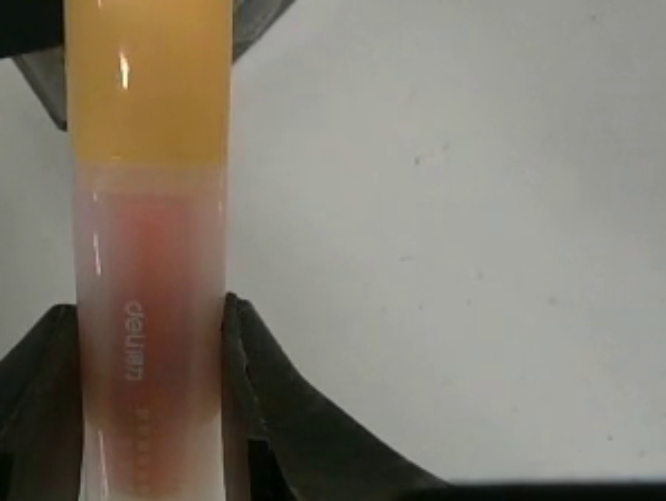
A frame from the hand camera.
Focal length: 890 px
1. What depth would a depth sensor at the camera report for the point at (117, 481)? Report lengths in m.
0.145 meters
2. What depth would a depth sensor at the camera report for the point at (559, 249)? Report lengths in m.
0.326 meters
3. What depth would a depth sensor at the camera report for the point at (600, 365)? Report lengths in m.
0.315 meters
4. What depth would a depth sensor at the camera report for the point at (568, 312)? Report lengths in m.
0.322 meters
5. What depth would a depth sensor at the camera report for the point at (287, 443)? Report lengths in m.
0.087 meters
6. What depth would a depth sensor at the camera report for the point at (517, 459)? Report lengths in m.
0.322 meters
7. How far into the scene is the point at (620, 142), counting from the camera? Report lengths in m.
0.322 meters
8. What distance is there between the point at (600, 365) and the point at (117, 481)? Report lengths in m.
0.210 meters
